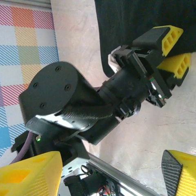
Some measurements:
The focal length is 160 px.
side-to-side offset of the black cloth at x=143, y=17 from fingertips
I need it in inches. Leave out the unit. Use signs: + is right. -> 2.4
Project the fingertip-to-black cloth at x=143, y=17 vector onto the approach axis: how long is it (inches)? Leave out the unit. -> 10.1
